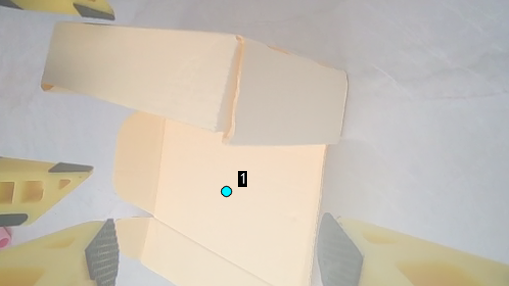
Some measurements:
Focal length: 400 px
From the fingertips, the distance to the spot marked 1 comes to 20 cm.
